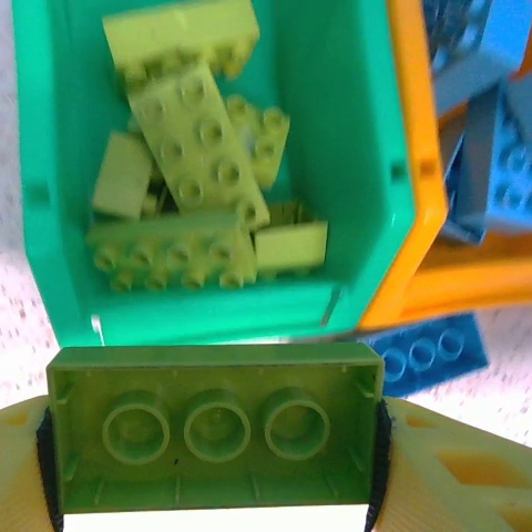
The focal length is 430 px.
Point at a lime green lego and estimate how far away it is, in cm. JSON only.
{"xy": [203, 161], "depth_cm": 16.0}
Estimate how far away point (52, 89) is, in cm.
12.3
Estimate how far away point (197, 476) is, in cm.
8.2
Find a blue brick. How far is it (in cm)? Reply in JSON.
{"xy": [479, 38], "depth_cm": 16.4}
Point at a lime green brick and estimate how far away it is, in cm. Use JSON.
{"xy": [191, 252], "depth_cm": 16.2}
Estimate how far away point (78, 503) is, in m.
0.077
